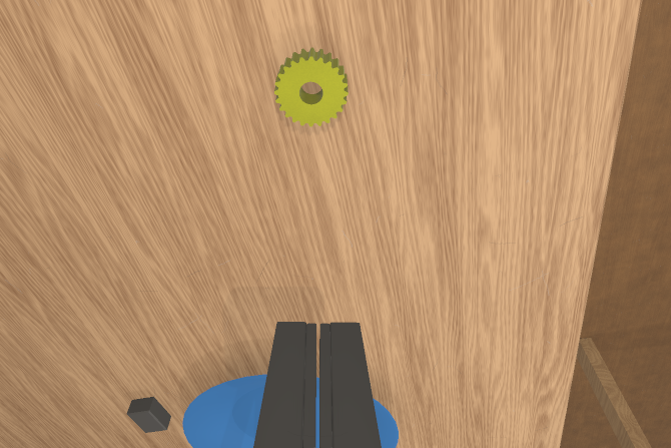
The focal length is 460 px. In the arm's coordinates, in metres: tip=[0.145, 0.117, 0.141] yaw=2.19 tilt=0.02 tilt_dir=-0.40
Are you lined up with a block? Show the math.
Block: pixel (149, 414)
Spot straight below the gripper: (326, 65)
Gap right in the image ≈ -0.175 m
Gap up in the image ≈ -0.361 m
Image right, in the arm's axes = (cos(yaw), sin(yaw)) = (cos(2.19), sin(2.19)) = (-0.580, 0.814)
Image up, in the arm's axes = (-sin(yaw), cos(yaw)) = (-0.814, -0.580)
Move = gap right × image right + gap up × image up = -0.175 × (-0.580, 0.814) + (-0.361) × (-0.814, -0.580) = (0.395, 0.067) m
New position = tip + move = (0.145, 0.117) + (0.395, 0.067) = (0.540, 0.184) m
Length of the move = √(0.395² + 0.067²) = 0.401 m
Lined up (within 0.02 m)? 0.401 ≥ 0.02, so no
